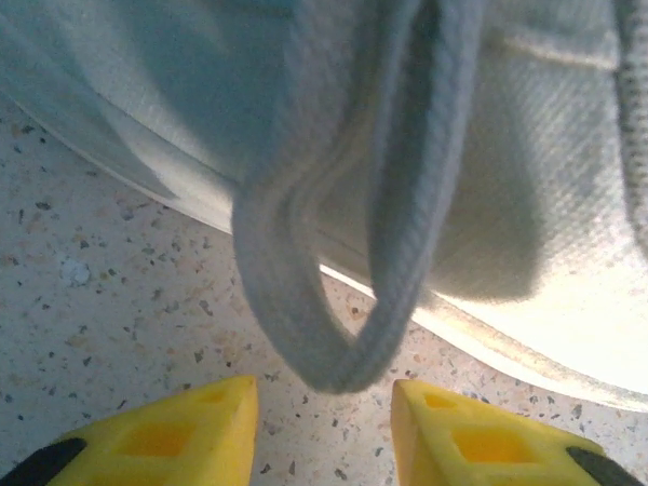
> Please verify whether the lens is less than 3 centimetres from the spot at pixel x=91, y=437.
no
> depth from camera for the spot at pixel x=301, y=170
around 6.5 centimetres
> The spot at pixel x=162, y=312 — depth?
around 11.6 centimetres
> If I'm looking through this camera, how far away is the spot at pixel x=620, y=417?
around 13.4 centimetres
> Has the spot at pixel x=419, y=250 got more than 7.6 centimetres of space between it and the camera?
no
